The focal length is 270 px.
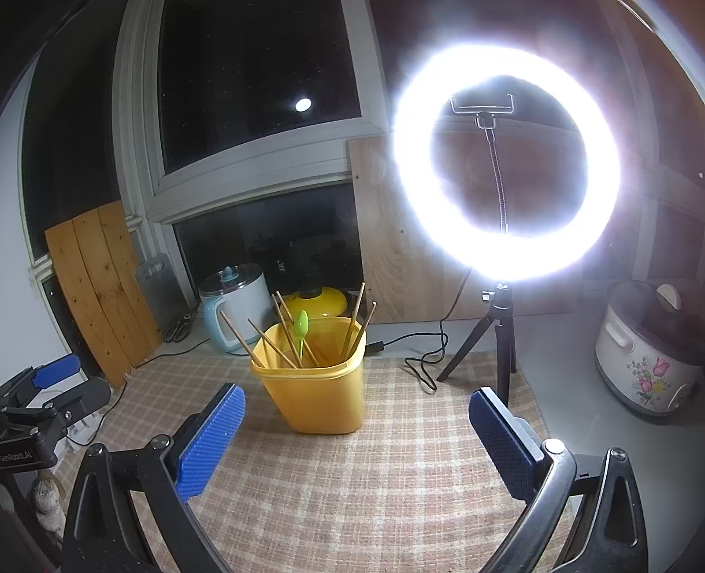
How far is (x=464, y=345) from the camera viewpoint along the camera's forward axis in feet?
1.256

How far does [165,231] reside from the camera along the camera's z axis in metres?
0.686

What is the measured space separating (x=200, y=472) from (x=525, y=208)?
0.654 metres

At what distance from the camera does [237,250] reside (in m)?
0.737

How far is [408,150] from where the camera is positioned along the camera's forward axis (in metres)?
0.297

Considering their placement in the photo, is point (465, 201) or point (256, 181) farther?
point (256, 181)

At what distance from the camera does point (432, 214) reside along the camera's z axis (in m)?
0.323

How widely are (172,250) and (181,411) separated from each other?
552 millimetres

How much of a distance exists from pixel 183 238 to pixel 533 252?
35.87 inches

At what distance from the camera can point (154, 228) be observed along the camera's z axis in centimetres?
65.5

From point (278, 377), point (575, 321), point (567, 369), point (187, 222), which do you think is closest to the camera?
point (278, 377)

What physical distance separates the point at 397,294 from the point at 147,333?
2.328 feet

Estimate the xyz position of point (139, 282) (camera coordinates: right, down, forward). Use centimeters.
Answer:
(-62.4, -6.7, 60.1)

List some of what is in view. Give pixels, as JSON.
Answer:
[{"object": "rice cooker", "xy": [648, 353]}]

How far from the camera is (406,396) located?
0.421 meters

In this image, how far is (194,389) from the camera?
0.483m

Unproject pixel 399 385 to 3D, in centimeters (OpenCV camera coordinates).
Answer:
(7.7, 13.7, 44.6)

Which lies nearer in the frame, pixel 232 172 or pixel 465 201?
pixel 465 201
